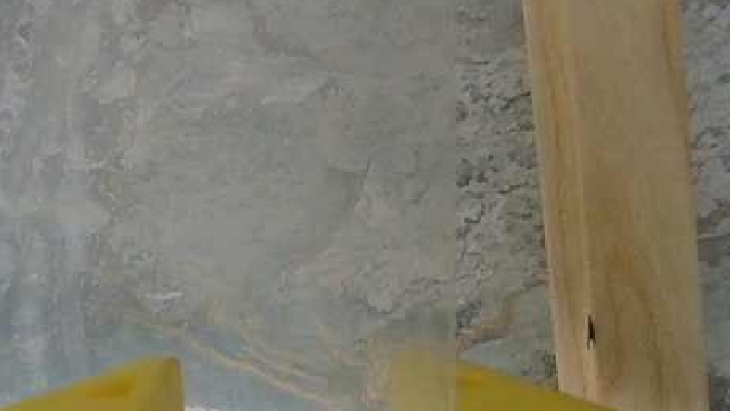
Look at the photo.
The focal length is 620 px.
end effector lateral offset to the wood rail at pixel [596, 83]: 4.8 centimetres to the right.
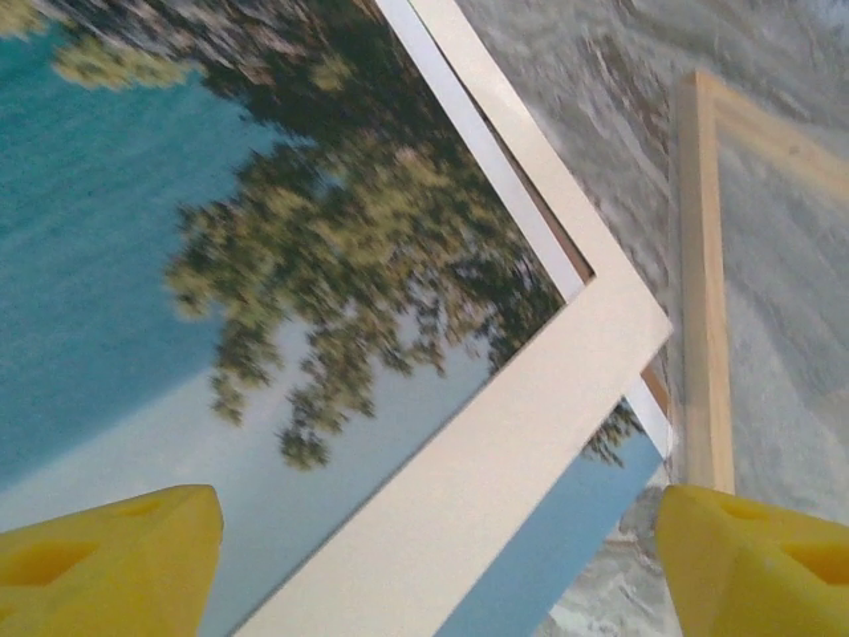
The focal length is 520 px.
end effector lateral offset to the blue sheet at pixel [571, 544]: 5.5 centimetres to the right.
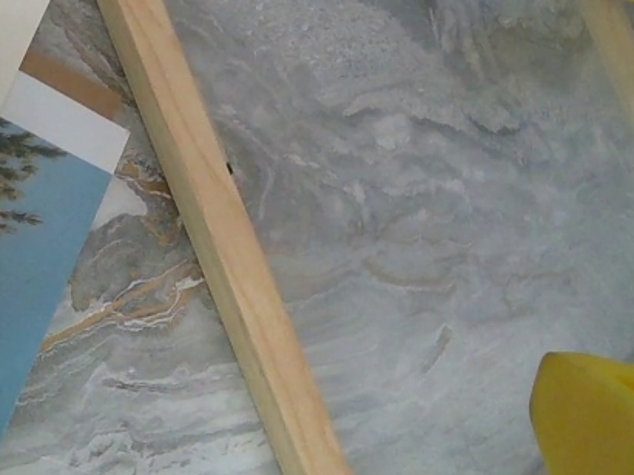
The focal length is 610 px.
end effector lateral offset to the blue sheet at pixel [20, 252]: 6.0 centimetres to the left.
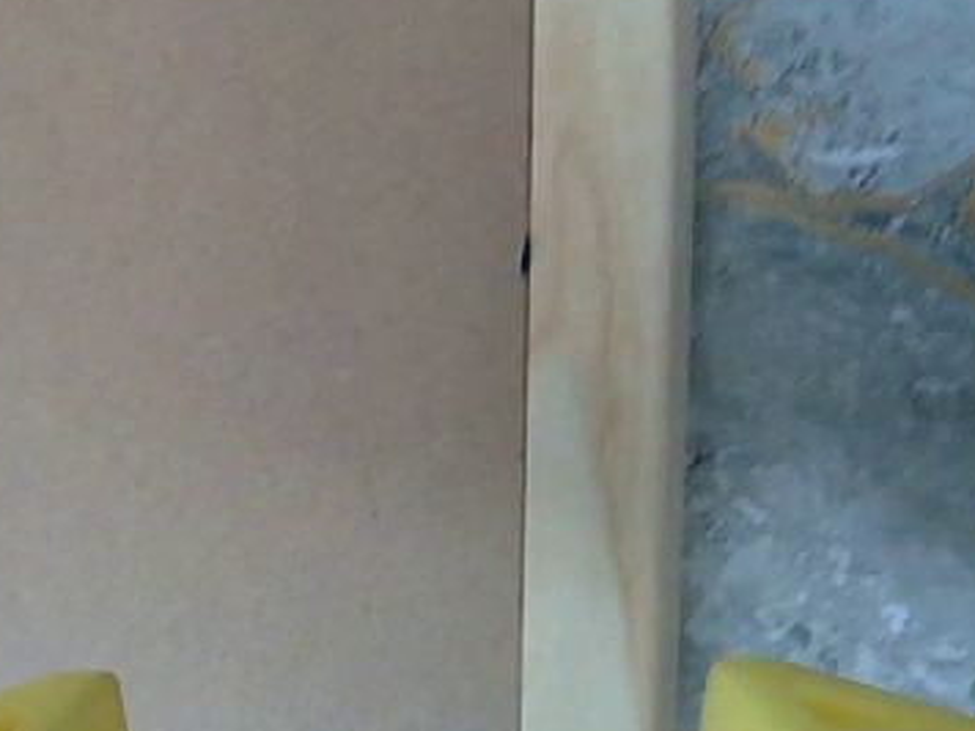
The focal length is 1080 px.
end effector lateral offset to the board at pixel [15, 149]: 5.9 centimetres to the left.
